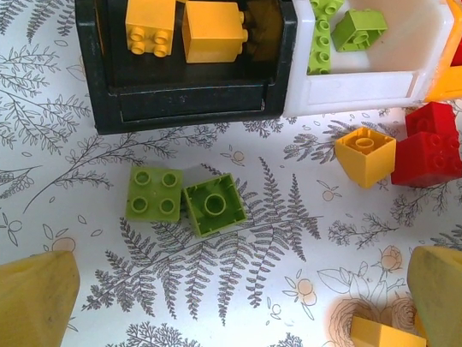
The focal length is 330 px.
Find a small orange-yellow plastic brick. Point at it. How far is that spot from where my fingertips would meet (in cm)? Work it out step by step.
Where the fingertips would meet: at (242, 264), depth ≈ 9.4 cm
Small orange-yellow plastic brick: at (151, 3), depth ≈ 22.6 cm
Forward = object depth - fingertip depth = 22.6 - 9.4 = 13.2 cm
Right of the fingertips ≈ -6.0 cm
Down from the fingertips ≈ -12.8 cm
Distance = √(forward² + right² + down²) = √(13.2² + (-6.0)² + (-12.8)²) = 19.3 cm
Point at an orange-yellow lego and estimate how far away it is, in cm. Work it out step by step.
Pixel: (215, 34)
Edges: (182, 32), (246, 32)
Apparent size = 246 - 182 = 64 px
True size ≈ 4.6 cm
Depth = focal length · true size / apparent size = 330 · 4.6 / 64 = 23.7 cm
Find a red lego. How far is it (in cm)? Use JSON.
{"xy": [428, 162], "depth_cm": 23.4}
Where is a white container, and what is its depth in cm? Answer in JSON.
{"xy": [390, 74], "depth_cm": 24.4}
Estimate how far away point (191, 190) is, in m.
0.21
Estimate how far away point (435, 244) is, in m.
0.26
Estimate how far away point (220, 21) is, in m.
0.23
